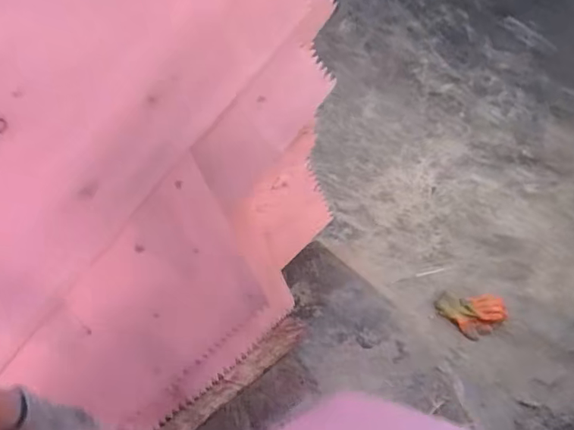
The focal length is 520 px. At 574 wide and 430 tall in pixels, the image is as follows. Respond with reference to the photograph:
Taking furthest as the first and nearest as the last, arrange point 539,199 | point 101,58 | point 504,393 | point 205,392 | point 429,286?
point 539,199 > point 429,286 > point 504,393 > point 205,392 > point 101,58

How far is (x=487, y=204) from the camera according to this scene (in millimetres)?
2008

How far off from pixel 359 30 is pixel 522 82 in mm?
805

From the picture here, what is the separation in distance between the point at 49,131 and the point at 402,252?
47.03 inches

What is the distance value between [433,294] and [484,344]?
0.712 feet

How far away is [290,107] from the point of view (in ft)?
4.433

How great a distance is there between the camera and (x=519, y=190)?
2065 millimetres

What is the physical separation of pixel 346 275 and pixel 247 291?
0.473m

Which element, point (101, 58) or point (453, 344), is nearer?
point (101, 58)

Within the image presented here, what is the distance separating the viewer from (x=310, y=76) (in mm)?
1392

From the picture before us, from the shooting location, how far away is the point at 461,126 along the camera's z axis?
7.521 feet

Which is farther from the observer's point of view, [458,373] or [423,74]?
[423,74]

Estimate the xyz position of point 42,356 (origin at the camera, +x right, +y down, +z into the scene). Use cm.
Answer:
(-57.2, 33.2, 121.5)

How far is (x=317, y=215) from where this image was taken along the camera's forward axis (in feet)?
5.493

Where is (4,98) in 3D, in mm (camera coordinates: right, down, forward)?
(-738, -304, 1362)

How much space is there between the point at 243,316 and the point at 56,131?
691 millimetres

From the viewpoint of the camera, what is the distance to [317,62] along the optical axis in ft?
4.725

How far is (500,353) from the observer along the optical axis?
1612 mm

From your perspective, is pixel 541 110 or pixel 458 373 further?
pixel 541 110

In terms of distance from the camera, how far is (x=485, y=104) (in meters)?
2.511

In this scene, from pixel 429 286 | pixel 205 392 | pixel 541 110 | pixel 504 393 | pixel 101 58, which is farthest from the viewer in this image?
pixel 541 110

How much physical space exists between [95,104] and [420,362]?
3.844 feet

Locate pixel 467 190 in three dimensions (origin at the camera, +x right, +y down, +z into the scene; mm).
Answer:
(705, -96, 2037)
